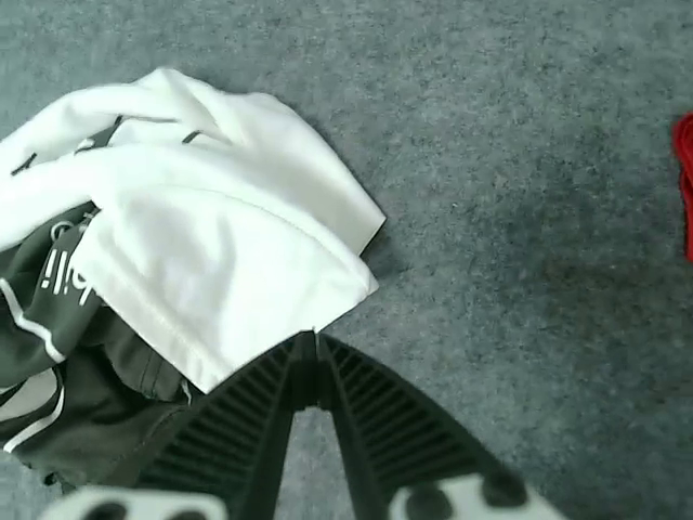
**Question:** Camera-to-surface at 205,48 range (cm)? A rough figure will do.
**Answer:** 33cm.

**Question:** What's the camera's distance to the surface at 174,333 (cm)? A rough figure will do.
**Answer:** 23cm.

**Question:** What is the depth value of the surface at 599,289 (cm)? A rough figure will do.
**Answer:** 27cm.

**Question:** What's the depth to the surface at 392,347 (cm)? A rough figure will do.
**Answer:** 28cm.

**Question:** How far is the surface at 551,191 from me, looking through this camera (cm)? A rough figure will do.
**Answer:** 28cm.

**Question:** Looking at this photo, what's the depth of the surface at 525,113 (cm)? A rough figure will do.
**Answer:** 29cm.

